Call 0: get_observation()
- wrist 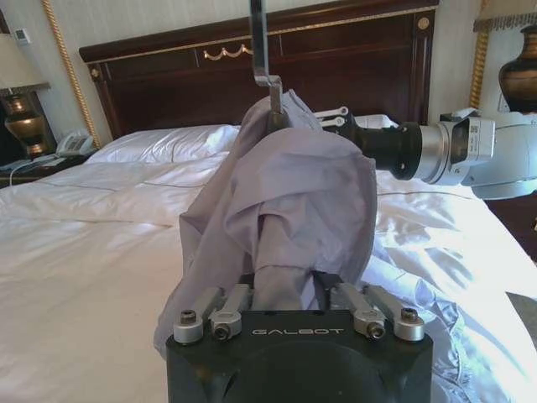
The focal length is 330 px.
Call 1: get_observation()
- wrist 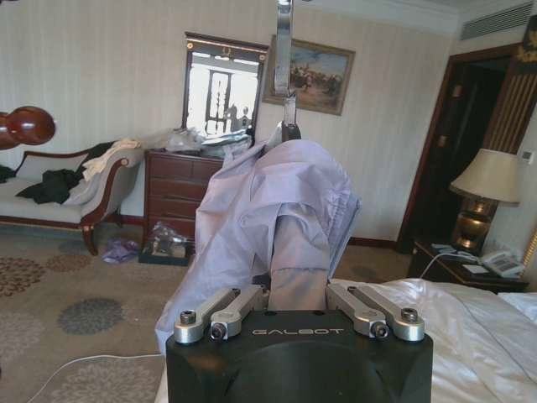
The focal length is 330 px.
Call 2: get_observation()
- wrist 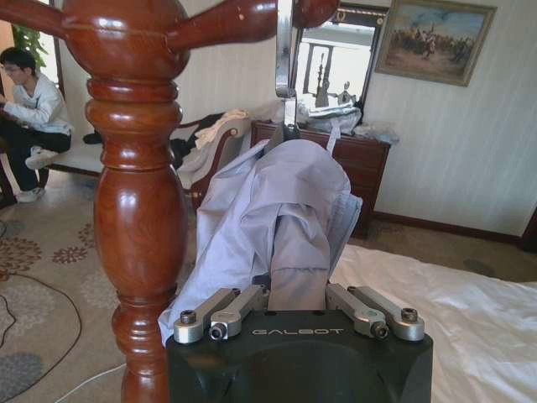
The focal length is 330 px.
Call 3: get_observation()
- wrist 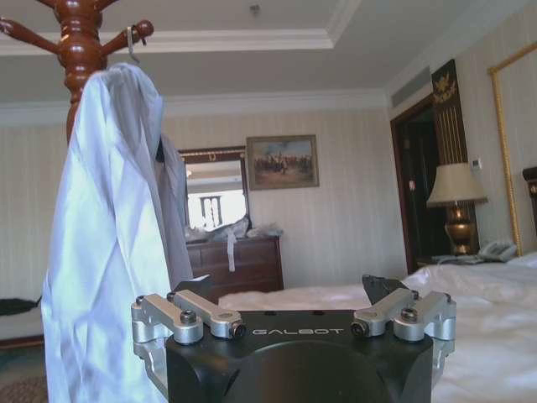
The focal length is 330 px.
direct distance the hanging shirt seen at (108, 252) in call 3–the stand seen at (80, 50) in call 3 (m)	0.48
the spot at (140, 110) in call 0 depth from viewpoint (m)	2.07
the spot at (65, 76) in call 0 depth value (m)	2.17
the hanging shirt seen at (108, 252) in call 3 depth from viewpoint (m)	0.35
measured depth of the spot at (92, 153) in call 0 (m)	2.08
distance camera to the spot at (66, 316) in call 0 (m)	0.67
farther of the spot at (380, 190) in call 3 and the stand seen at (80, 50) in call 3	spot at (380, 190) in call 3
